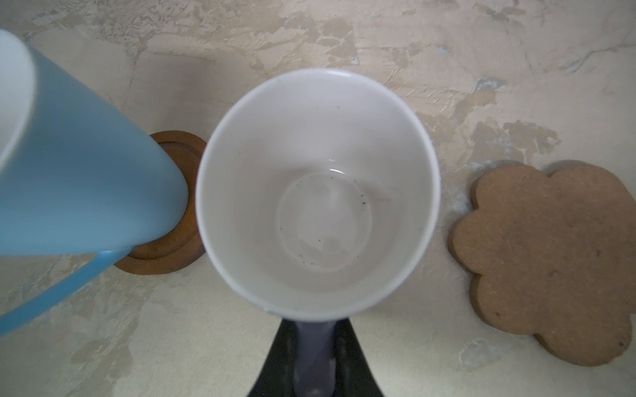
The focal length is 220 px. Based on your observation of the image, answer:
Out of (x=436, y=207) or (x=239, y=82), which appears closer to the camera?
(x=436, y=207)

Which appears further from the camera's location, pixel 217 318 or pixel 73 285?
pixel 217 318

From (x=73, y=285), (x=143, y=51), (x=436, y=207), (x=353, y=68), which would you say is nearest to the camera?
(x=436, y=207)

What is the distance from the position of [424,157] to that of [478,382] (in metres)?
0.145

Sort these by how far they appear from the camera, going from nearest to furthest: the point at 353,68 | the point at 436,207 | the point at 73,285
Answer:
the point at 436,207 → the point at 73,285 → the point at 353,68

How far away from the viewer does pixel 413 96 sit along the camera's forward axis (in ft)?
0.618

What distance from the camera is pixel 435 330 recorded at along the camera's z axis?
144 mm

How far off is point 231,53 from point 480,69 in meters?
0.226

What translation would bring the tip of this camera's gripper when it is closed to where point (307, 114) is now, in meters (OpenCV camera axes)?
(-0.002, -0.086, 0.010)

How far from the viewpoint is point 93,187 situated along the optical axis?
0.320 ft

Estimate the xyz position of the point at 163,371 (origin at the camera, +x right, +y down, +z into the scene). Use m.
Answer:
(-0.104, 0.113, 0.154)

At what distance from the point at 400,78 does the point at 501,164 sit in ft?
0.333

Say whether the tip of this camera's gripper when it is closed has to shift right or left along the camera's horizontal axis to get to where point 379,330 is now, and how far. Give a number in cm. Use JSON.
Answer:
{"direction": "right", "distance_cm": 4.4}

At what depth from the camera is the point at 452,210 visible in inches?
6.38

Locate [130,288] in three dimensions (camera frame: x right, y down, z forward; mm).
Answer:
(-140, 67, 171)

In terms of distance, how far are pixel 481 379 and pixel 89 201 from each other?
228 mm

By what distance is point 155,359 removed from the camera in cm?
15.6

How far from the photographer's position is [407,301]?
15.0 centimetres

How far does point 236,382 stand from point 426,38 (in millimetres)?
297

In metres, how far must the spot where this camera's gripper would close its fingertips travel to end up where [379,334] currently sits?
0.077

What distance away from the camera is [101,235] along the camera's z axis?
0.376 ft

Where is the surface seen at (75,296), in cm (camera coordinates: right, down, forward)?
(-18.6, 7.4, 17.4)

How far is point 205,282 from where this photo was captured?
0.546 ft

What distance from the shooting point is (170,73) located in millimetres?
221

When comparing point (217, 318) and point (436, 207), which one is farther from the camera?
point (217, 318)

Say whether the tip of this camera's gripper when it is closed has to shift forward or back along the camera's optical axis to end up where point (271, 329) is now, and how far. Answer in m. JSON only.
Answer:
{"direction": "forward", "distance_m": 0.059}

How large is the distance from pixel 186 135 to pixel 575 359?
0.297 meters
